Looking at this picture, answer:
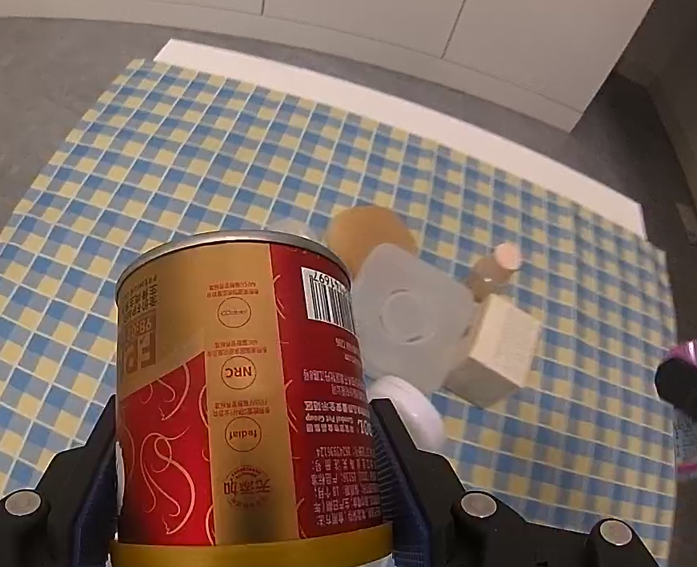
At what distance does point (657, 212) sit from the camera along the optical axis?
1.261m

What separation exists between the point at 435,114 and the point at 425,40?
797 mm

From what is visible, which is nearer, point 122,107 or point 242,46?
point 122,107

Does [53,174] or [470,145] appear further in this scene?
[470,145]

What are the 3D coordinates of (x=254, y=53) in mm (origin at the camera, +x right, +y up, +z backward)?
(-218, 584, -1132)

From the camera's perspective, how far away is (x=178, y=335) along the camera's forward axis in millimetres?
84

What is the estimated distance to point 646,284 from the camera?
43.0 centimetres

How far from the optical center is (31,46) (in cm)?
100.4

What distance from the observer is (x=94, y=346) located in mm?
280

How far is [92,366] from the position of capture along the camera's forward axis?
274 mm

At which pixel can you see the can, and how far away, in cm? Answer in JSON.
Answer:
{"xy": [243, 408], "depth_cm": 7.9}

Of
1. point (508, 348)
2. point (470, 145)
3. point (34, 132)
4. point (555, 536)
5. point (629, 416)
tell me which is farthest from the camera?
point (34, 132)

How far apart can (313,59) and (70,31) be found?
0.675m

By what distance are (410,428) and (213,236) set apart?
7.65 inches

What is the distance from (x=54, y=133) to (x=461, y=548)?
1.109m

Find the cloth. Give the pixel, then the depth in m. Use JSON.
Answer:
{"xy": [251, 144], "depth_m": 0.387}

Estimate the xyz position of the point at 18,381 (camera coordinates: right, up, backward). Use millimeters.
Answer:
(-205, -64, -255)

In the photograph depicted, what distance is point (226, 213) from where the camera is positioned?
1.150 ft

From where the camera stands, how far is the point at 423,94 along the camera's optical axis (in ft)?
3.936
